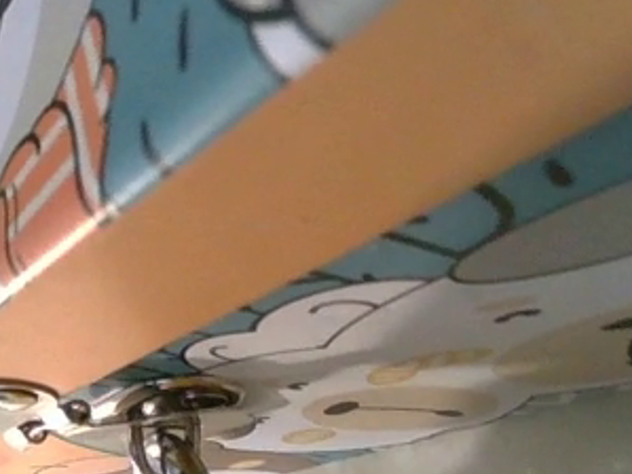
1. I'd like the distance from the camera to pixel (197,305).
A. 7 centimeters
B. 4 centimeters
A
2. Figure out whether pixel (153,286) or pixel (451,434) is nearer the camera.
A. pixel (451,434)
B. pixel (153,286)
B
3. Looking at this photo, what's the depth of pixel (271,299)?
A. 7 centimeters
B. 3 centimeters
C. 2 centimeters
D. 5 centimeters
A
4. distance from camera to pixel (438,299)?
A. 10 centimeters
B. 7 centimeters
C. 5 centimeters
B
5. I need to know if pixel (7,223) is closer than 10 centimeters to the camera.
A. No
B. Yes
B
6. Pixel (7,223) to pixel (463,250), how far?
A. 5 centimeters
B. 2 centimeters
C. 1 centimeter
D. 3 centimeters
D
7. From this vantage point, how far off is pixel (463,250)?
A. 6 centimeters
B. 29 centimeters
C. 13 centimeters
D. 61 centimeters
A
